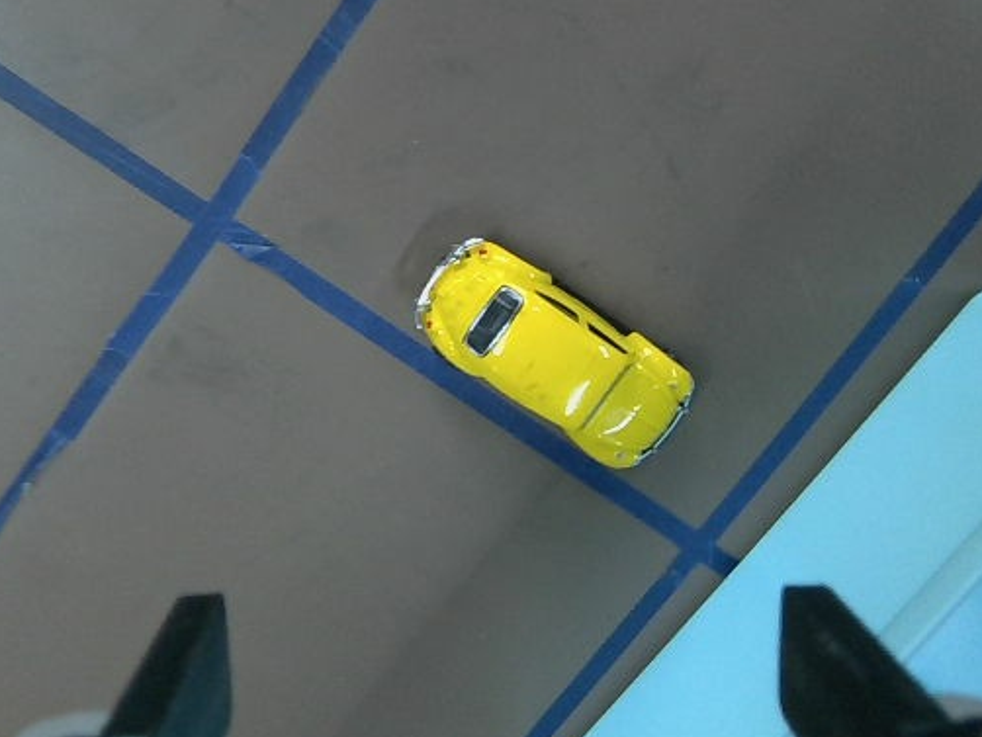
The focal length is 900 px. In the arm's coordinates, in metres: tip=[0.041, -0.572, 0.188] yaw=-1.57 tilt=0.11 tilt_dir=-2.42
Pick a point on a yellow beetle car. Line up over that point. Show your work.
Yellow beetle car: at (493, 311)
Where the gripper would land: (426, 345)
Gap right in the image ≈ 0.022 m
Gap up in the image ≈ 0.020 m
Image right, in the arm's axes = (cos(yaw), sin(yaw)) = (cos(-1.57), sin(-1.57)) = (0.001, -1.000)
Image up, in the arm's axes = (-sin(yaw), cos(yaw)) = (1.000, 0.001)
Move = gap right · image right + gap up · image up = 0.022 · (0.001, -1.000) + 0.020 · (1.000, 0.001) = (0.020, -0.022) m
Target = tip + move = (0.041, -0.572) + (0.020, -0.022) = (0.061, -0.594) m
Length of the move = √(0.020² + (-0.022)²) = 0.030 m
Lined up to begin with (within 0.02 m)? 0.030 ≥ 0.02, so no
